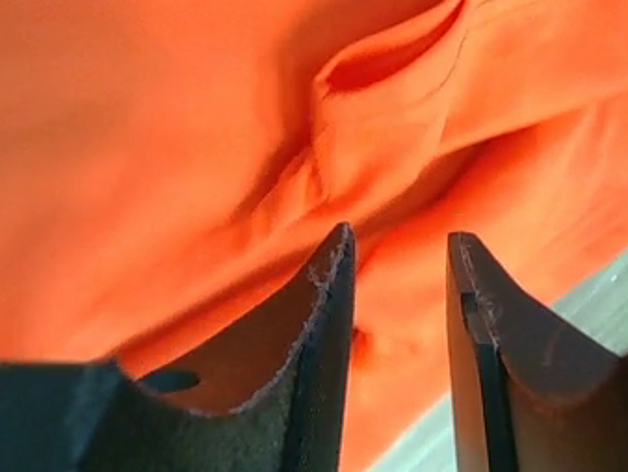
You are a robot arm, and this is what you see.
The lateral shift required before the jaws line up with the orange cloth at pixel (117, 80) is 60 millimetres left.
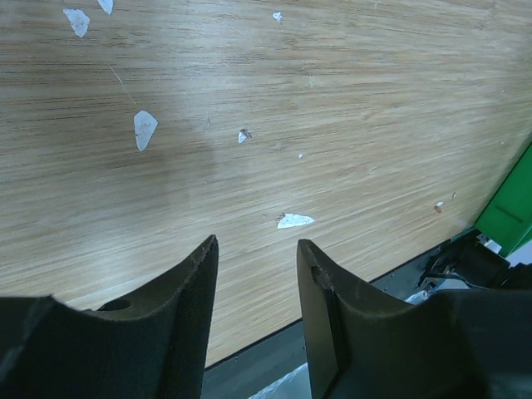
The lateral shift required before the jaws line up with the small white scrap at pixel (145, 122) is 44 millimetres left.
